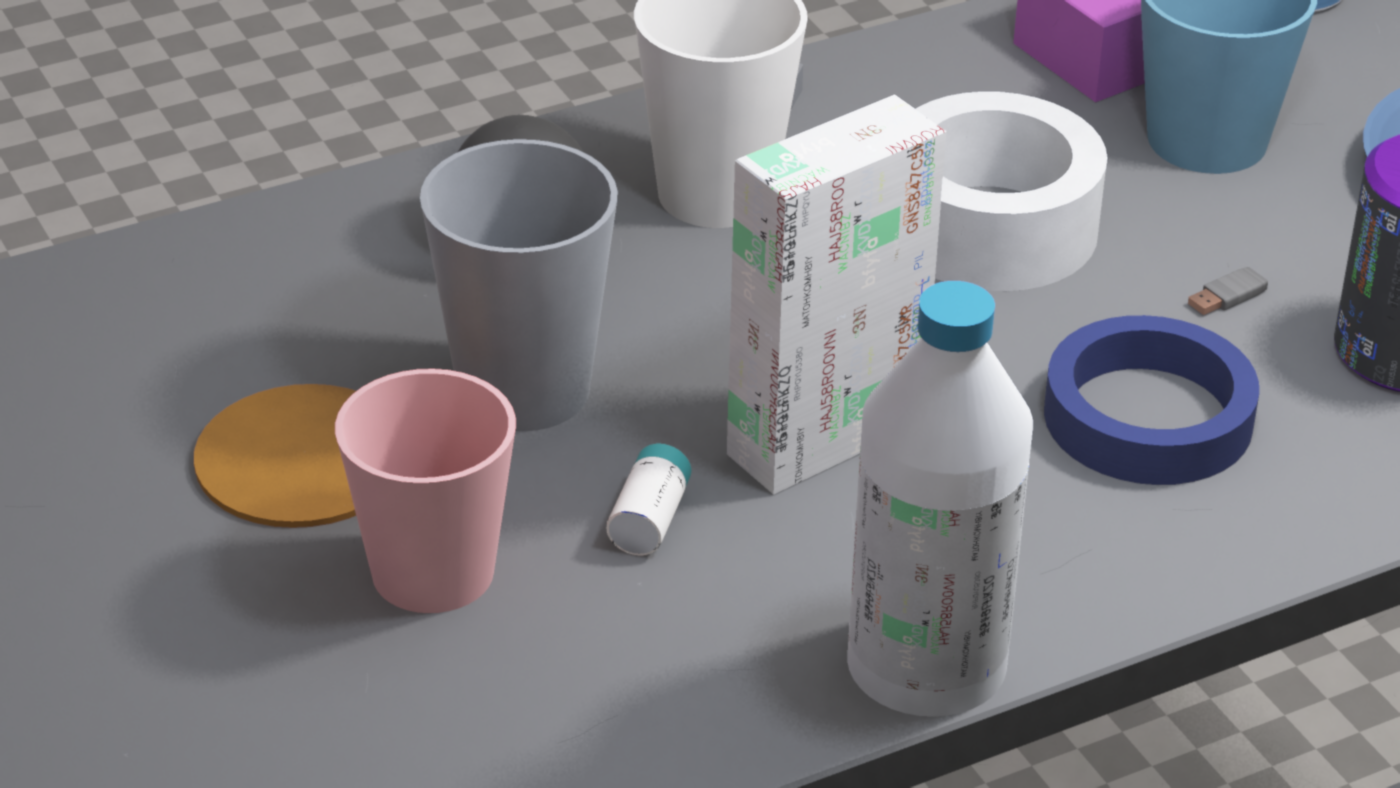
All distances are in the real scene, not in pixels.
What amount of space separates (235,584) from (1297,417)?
51.0 centimetres

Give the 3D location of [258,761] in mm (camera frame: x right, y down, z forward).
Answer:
(-185, 154, 1297)

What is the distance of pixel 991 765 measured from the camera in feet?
7.636

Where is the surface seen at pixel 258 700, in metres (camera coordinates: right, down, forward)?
(-0.189, 0.131, 1.326)

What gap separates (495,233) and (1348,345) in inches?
16.43

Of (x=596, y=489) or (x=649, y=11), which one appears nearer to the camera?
(x=596, y=489)

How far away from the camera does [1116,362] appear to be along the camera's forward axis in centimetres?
151.1

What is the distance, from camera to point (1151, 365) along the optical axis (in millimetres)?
1514

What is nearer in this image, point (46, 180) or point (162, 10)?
point (46, 180)

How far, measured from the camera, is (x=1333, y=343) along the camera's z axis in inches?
60.41

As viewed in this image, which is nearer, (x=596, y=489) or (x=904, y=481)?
(x=904, y=481)

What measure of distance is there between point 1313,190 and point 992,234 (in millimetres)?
205

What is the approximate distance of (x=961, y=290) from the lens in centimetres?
123.7

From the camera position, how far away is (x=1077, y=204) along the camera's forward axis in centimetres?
154.8

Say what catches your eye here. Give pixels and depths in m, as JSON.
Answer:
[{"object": "cup", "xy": [435, 518], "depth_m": 1.325}, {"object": "coaster", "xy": [277, 457], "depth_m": 1.446}]

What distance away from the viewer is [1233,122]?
162.3cm

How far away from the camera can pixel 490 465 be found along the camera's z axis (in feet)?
4.330

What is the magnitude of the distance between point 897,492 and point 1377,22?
651 mm
